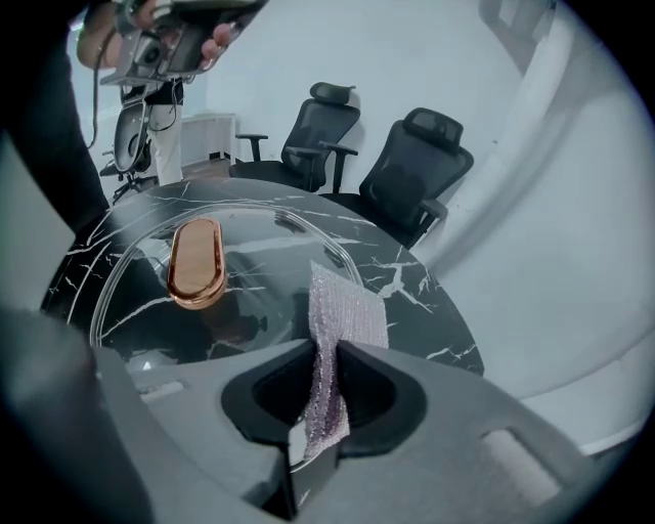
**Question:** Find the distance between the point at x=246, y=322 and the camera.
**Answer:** around 12.8 cm

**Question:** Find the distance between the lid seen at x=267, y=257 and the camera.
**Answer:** around 18.3 cm

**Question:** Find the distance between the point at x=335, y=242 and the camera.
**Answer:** around 23.9 cm

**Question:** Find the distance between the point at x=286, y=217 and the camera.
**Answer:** around 24.5 cm

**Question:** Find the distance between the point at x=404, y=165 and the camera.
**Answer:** around 77.1 cm

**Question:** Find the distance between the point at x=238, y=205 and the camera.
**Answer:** around 23.3 cm

